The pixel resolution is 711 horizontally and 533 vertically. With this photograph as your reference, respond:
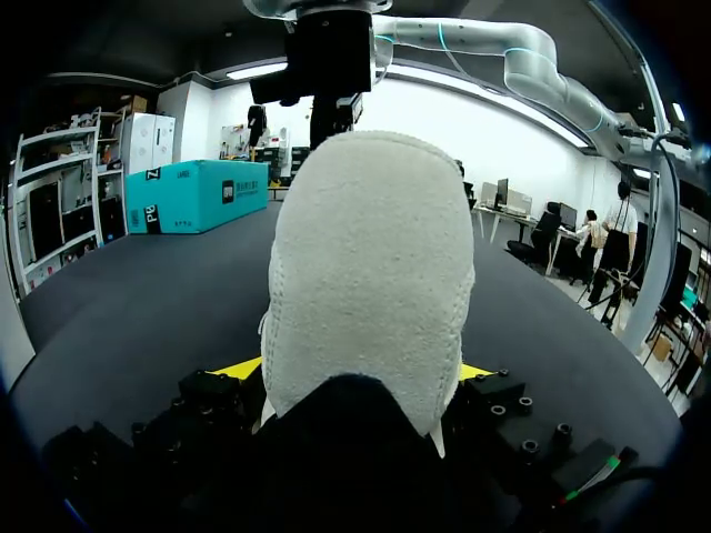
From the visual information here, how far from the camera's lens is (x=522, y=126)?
2495 mm

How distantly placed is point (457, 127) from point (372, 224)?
362.1 cm

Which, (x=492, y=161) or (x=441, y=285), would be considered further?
(x=492, y=161)

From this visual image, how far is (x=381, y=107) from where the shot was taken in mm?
2588

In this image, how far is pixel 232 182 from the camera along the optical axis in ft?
1.660

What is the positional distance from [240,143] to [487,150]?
3.681 metres

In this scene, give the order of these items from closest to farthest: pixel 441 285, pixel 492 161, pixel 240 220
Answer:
pixel 441 285
pixel 240 220
pixel 492 161

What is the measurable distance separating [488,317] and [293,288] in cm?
21.7

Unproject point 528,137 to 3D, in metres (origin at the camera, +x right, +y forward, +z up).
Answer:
(2.878, 2.558, 2.226)

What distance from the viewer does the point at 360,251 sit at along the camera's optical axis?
6.3cm

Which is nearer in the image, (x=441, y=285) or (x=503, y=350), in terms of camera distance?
(x=441, y=285)

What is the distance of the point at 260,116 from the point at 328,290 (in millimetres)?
2893

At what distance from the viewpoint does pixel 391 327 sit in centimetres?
6.3

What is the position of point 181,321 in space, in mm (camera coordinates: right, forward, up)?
(-147, 159, -42)

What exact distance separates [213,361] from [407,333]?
135 millimetres

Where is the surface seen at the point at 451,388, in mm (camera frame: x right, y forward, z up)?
(33, 67, -39)

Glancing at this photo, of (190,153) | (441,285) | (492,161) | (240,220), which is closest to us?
(441,285)

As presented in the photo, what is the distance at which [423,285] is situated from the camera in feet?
0.205

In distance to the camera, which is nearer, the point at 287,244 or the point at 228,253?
the point at 287,244

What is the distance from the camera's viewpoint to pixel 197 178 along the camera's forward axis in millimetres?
364

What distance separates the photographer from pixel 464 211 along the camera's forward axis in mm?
65

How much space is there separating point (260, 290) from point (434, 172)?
0.682 feet

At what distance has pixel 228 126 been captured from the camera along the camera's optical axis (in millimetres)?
2720
